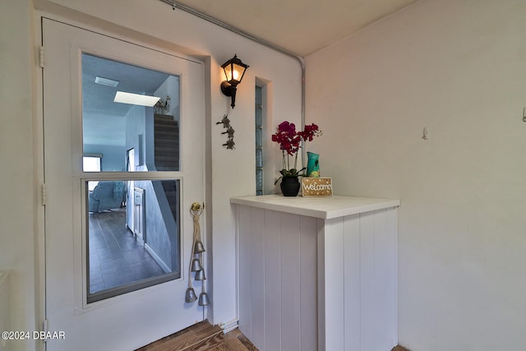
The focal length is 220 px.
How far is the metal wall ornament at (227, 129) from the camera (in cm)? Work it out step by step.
Endpoints: (223, 115), (233, 149)
Actual span ≈ 27.1 cm
Span in the image = √((233 - 223)² + (149 - 115)²) = 35 px
Depth = focal length × actual span / span in the image = 220 × 27.1 / 35 = 170.3 cm
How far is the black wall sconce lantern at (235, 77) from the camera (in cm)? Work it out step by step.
Endpoints: (246, 64), (231, 108)
Actual span ≈ 34.1 cm
Span in the image = √((246 - 231)² + (108 - 64)²) = 46 px
Depth = focal length × actual span / span in the image = 220 × 34.1 / 46 = 163.1 cm
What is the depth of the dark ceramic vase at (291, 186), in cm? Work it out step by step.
Endpoints: (290, 176), (290, 196)
Actual span ≈ 15.8 cm
Span in the image = 196 - 176 = 20 px
Depth = focal length × actual span / span in the image = 220 × 15.8 / 20 = 173.8 cm
